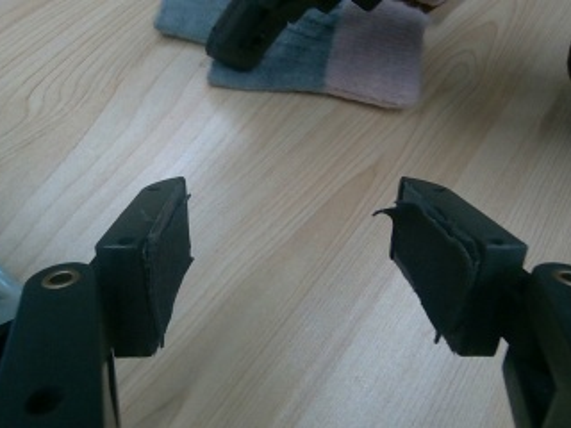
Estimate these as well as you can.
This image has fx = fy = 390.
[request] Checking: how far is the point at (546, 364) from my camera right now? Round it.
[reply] about 3 in
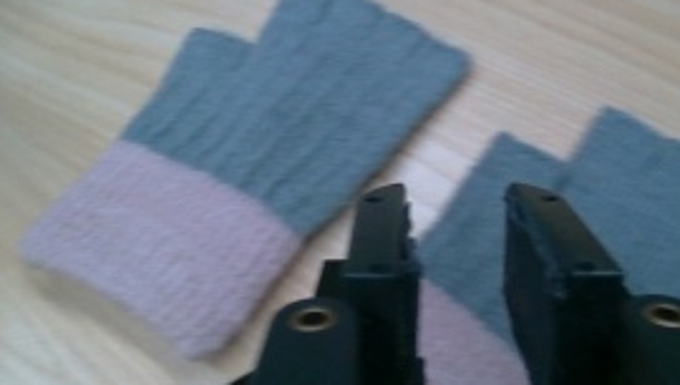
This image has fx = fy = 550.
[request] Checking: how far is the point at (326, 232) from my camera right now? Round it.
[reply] about 8 in
